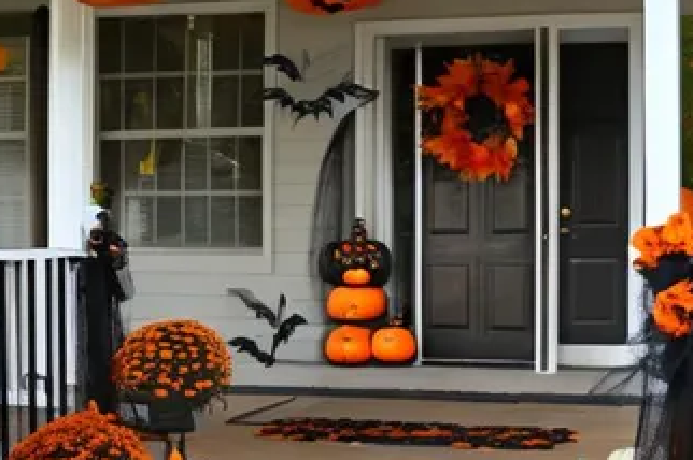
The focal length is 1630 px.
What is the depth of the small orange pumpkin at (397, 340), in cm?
921.9
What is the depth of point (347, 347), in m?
9.195
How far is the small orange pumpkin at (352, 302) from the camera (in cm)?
918.0
